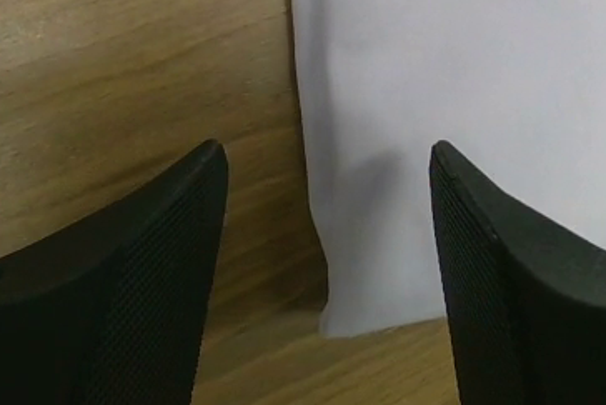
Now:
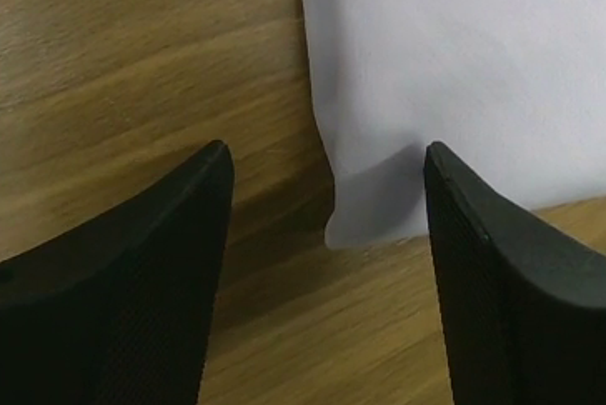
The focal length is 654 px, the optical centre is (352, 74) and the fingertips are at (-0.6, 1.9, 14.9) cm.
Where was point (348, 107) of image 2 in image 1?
[341, 201]
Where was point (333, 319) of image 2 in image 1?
out of view
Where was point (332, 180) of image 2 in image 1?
[325, 273]
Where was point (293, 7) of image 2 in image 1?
[291, 117]
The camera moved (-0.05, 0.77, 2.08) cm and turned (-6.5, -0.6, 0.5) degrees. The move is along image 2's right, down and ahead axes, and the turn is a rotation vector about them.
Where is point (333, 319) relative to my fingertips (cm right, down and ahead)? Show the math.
In image 1: out of view, so can't triangulate
Depth by eye ≈ 16.8 cm
Right of the camera = (x - centre x) · depth / focal length = (333 - 352) · 16.8 / 654 = -0.5 cm
Down from the camera = (y - centre y) · depth / focal length = (319 - 74) · 16.8 / 654 = 6.3 cm
From the fingertips = (right, down, depth) - fingertips = (-0.5, 6.3, 16.8) - (-0.6, 1.9, 14.9) = (0.1, 4.4, 1.9) cm
Would the fingertips close on that exact spot? no
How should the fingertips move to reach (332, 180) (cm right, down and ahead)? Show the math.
In image 1: (325, 273)
Lens distortion: small, but the parallax is too slight for a reliable depth
Depth by eye ≈ 16.4 cm
Right of the camera = (x - centre x) · depth / focal length = (332 - 352) · 16.4 / 654 = -0.5 cm
Down from the camera = (y - centre y) · depth / focal length = (180 - 74) · 16.4 / 654 = 2.7 cm
From the fingertips = (right, down, depth) - fingertips = (-0.5, 2.7, 16.4) - (-0.6, 1.9, 14.9) = (0.1, 0.8, 1.5) cm
Would the fingertips close on that exact spot? maybe
